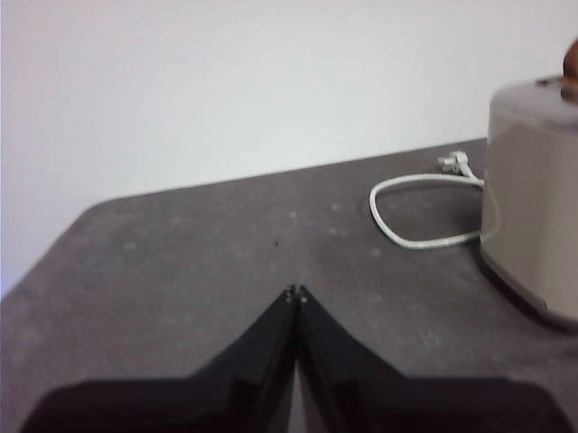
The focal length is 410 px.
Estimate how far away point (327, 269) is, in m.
0.469
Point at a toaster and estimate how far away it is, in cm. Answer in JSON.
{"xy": [533, 189], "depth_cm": 31.3}
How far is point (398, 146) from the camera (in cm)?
79.8
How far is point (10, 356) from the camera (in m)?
0.411
